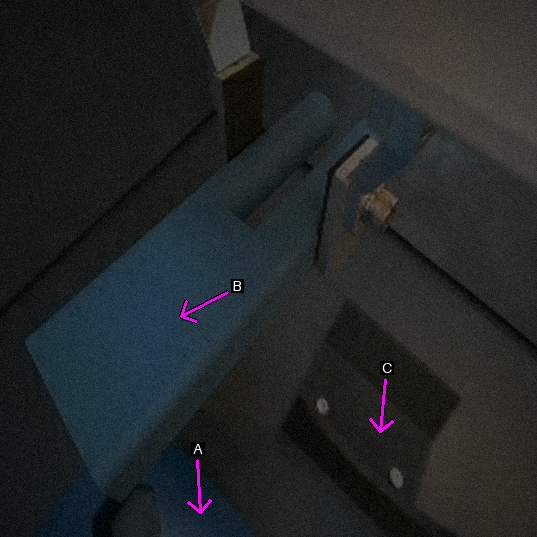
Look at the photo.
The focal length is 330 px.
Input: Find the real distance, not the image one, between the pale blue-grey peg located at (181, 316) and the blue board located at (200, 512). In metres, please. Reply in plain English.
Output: The distance of the pale blue-grey peg located at (181, 316) from the blue board located at (200, 512) is about 0.149 meters.
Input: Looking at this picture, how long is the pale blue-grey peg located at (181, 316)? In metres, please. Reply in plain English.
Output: The estimate for the length of the pale blue-grey peg located at (181, 316) is 0.164 meters.
